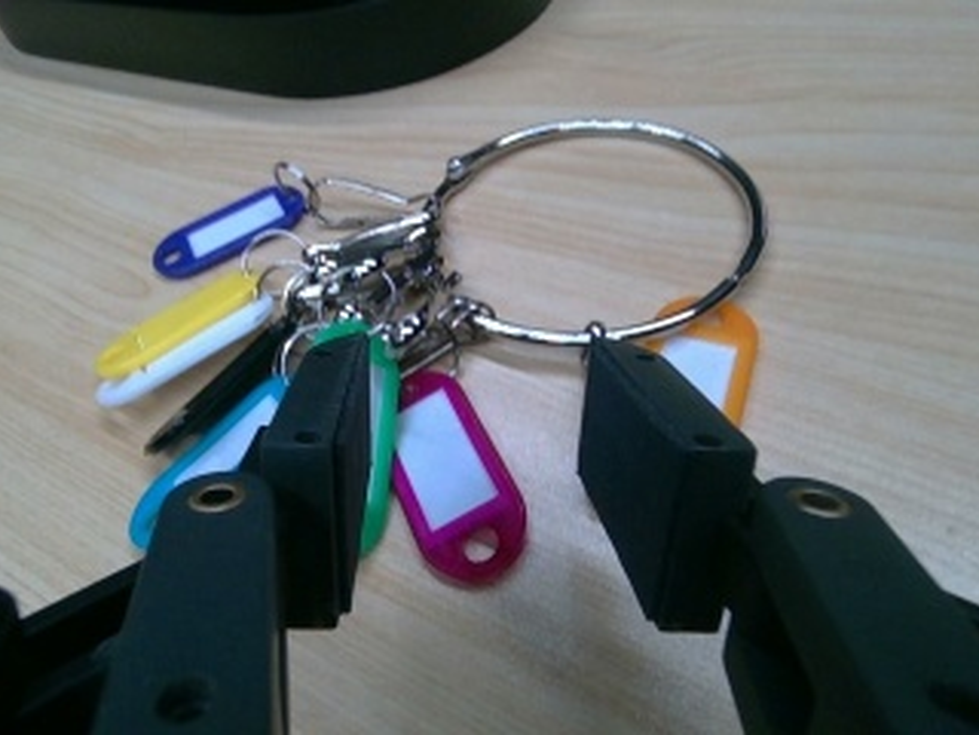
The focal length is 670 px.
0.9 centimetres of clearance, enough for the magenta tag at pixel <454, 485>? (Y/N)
N
